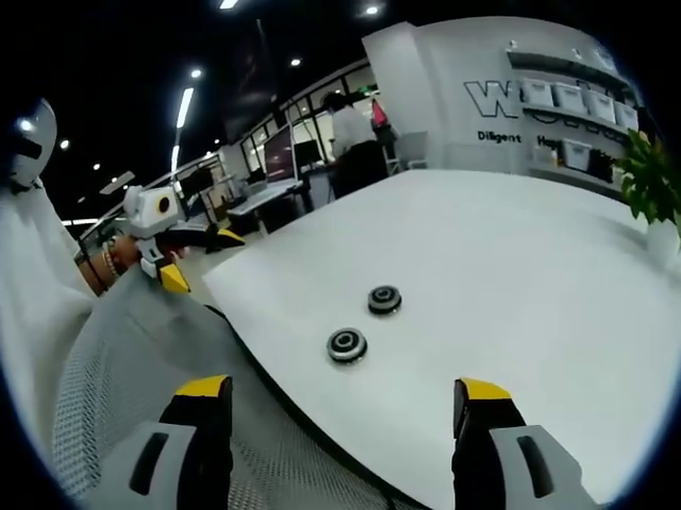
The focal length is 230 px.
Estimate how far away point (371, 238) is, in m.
0.485
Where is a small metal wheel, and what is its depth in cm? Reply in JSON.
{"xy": [346, 345], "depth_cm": 22.5}
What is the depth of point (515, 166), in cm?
172.9
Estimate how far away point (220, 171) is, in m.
4.042
